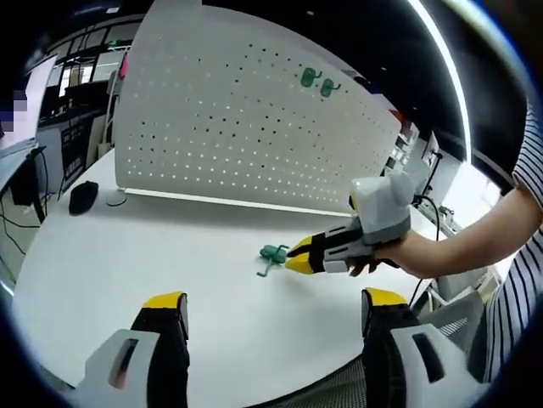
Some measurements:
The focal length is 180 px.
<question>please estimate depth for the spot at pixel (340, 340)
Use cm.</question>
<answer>Roughly 19.4 centimetres.</answer>
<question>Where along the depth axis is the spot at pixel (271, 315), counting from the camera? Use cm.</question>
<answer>Roughly 20.8 centimetres.</answer>
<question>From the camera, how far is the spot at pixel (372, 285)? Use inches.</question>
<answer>Roughly 12.5 inches.</answer>
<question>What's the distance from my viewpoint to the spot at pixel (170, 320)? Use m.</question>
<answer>Roughly 0.067 metres.</answer>
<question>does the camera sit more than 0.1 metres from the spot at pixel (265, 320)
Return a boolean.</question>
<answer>True</answer>
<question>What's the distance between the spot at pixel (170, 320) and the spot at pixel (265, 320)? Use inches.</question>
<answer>Roughly 6.5 inches.</answer>
